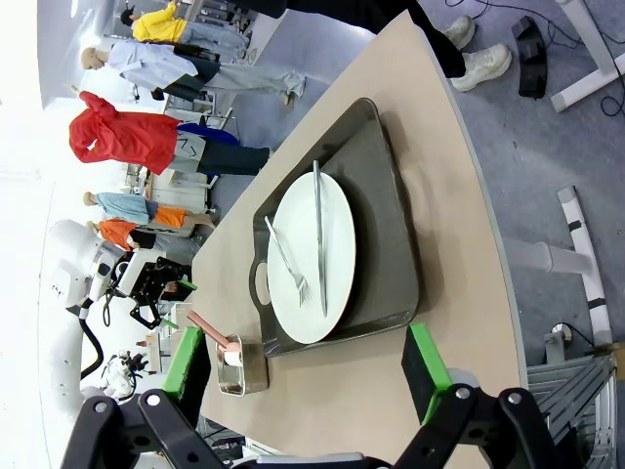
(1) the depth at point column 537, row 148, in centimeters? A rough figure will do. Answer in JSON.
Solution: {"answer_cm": 98}
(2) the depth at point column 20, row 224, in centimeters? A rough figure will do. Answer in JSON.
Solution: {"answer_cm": 286}
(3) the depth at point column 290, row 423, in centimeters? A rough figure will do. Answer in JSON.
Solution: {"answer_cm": 57}
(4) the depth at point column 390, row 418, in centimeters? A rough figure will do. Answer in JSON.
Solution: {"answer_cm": 38}
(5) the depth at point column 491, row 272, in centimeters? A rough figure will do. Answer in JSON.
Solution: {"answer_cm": 29}
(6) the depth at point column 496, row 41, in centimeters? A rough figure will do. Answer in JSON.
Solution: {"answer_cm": 109}
